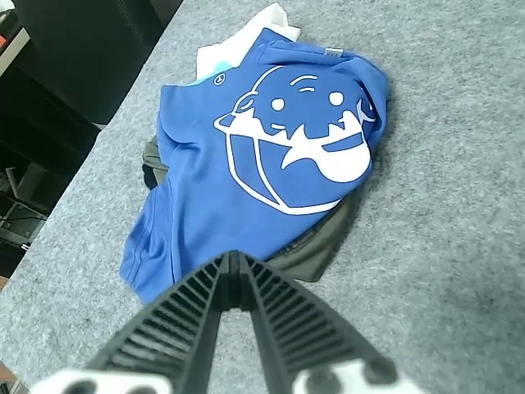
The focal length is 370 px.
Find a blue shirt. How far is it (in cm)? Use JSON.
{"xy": [265, 143], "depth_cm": 26.6}
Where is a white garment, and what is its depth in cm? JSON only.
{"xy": [230, 52], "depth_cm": 36.9}
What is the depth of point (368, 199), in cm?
27.4
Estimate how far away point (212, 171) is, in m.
0.27
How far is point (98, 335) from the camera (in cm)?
32.9
